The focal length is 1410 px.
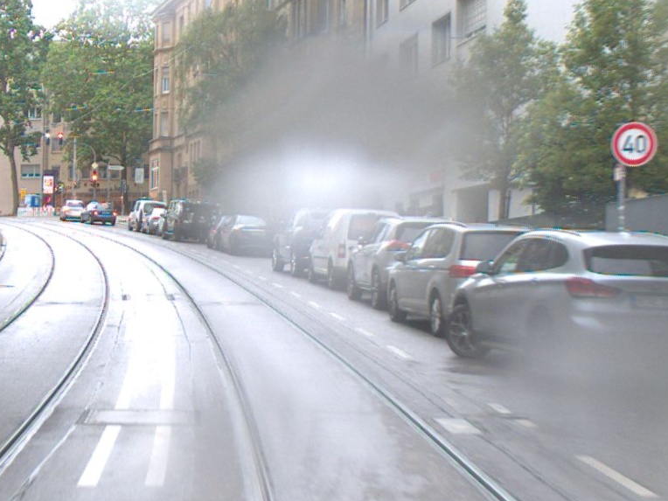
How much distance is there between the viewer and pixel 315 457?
9717mm

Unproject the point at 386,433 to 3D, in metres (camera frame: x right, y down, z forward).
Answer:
(0.40, 1.32, 10.80)

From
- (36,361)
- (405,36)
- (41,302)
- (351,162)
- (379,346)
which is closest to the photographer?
(36,361)

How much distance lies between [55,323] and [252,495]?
45.3 ft

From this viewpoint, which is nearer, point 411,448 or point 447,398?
point 411,448

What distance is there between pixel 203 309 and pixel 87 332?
5.62 m

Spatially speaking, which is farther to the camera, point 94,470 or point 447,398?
point 447,398

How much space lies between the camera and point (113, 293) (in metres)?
29.4

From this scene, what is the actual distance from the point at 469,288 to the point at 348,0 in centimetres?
4917

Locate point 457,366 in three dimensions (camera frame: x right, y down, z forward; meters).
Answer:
(1.41, 1.27, 16.44)

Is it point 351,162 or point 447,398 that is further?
point 351,162

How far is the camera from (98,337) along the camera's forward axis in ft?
63.2

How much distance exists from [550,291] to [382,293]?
1113cm

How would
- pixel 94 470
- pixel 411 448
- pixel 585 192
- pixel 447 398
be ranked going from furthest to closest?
pixel 585 192
pixel 447 398
pixel 411 448
pixel 94 470

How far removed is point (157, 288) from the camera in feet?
101

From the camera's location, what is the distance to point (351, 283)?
1172 inches

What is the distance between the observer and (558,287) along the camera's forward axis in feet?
51.1

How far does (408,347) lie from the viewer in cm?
1880

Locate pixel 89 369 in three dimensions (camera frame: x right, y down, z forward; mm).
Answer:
(-2600, 1208, 14875)

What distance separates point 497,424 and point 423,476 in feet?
9.58

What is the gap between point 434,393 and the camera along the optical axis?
1359 centimetres

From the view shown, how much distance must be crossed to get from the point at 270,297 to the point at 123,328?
7737 mm

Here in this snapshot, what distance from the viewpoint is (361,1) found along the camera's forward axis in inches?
2559
